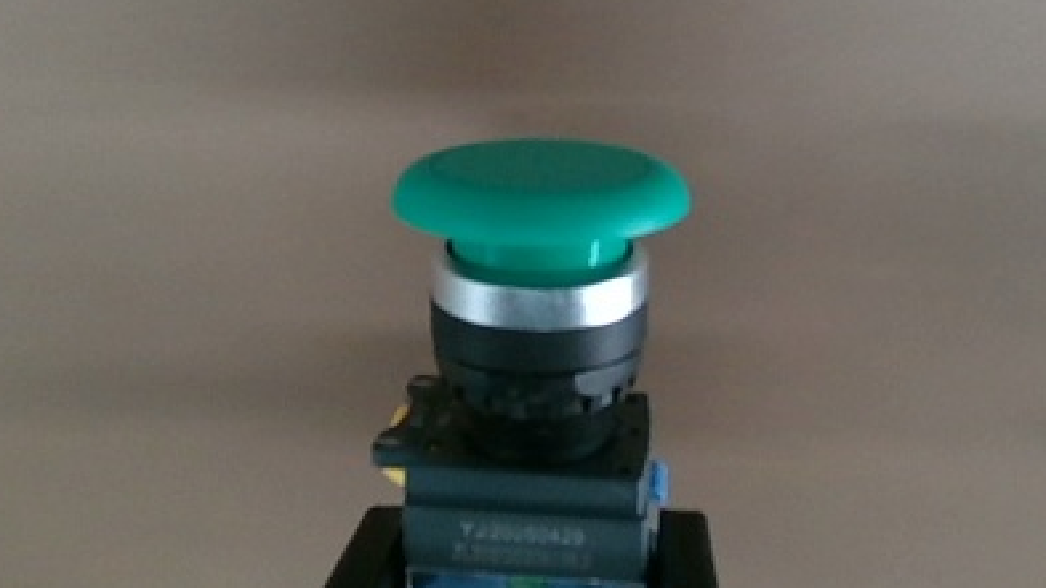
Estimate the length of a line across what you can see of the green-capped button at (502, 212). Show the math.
Real size ≈ 3.8 cm
Edges: (395, 212), (685, 212)
Size in the image = 685 - 395 = 290 px
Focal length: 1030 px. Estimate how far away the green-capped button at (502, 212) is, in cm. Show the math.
Distance = focal length * real size / size in the image = 1030 * 3.8 / 290 = 13.5 cm
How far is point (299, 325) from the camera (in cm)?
24.6
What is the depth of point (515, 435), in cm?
13.3
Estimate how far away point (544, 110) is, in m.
0.231
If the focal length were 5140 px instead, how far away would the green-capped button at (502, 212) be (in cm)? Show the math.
Distance = focal length * real size / size in the image = 5140 * 3.8 / 290 = 67.4 cm
